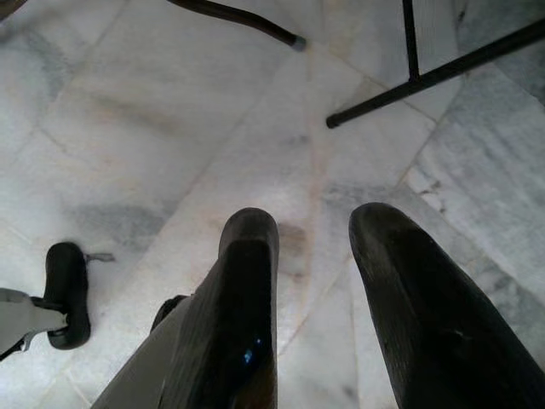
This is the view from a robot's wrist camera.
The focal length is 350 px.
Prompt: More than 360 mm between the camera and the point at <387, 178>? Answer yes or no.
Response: Yes.

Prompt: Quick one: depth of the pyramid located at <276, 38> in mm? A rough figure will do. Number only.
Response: Pyramid not found.

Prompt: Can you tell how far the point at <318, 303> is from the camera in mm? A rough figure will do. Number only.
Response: 630

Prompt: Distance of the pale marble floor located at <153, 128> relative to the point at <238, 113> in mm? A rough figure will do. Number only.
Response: 161

